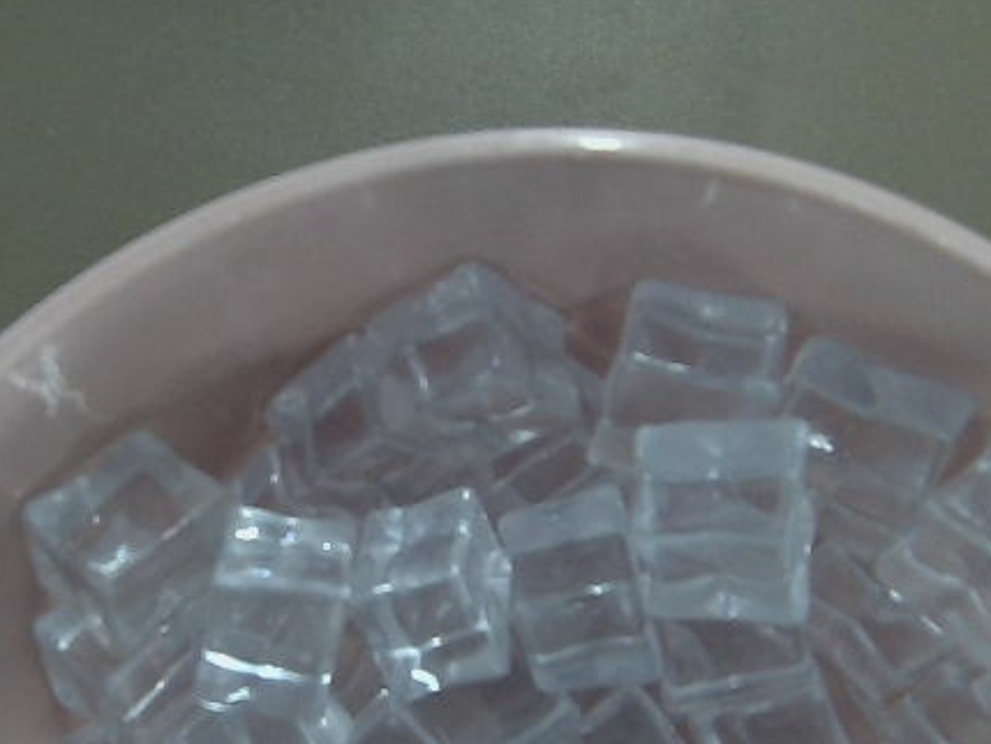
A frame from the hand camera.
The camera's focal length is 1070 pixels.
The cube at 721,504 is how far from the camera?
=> 152 mm.
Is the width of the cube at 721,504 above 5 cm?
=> No.
